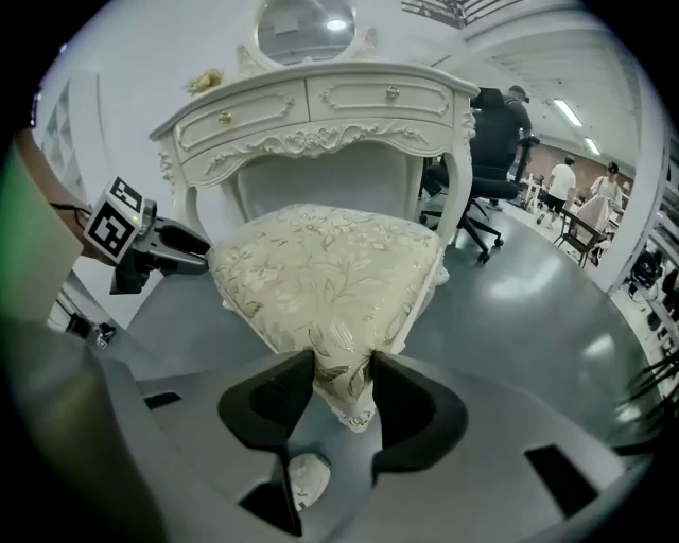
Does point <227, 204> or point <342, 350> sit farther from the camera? point <227, 204>
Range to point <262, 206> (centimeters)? 79.2 cm
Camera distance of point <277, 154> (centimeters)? 34.1 cm
